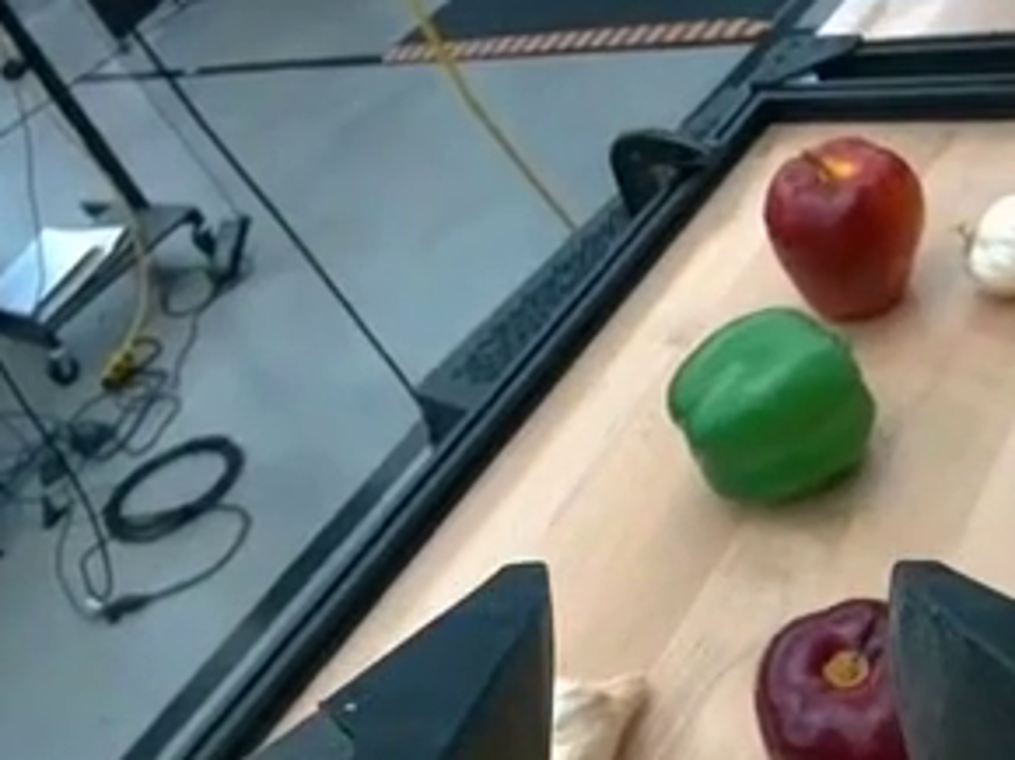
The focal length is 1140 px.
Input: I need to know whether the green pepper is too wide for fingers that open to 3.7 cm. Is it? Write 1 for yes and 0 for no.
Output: 1
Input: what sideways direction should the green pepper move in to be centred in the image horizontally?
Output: left
